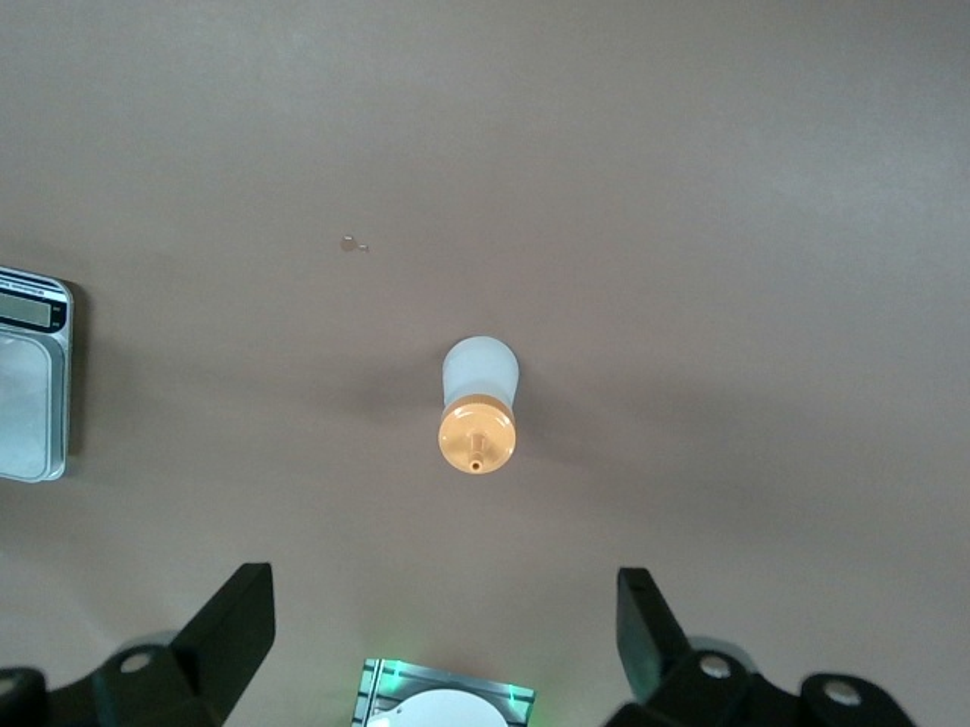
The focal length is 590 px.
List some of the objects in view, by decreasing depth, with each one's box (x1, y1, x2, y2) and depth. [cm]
- silver digital scale: [0, 267, 73, 482], 52.6 cm
- white round object: [443, 336, 518, 410], 48.8 cm

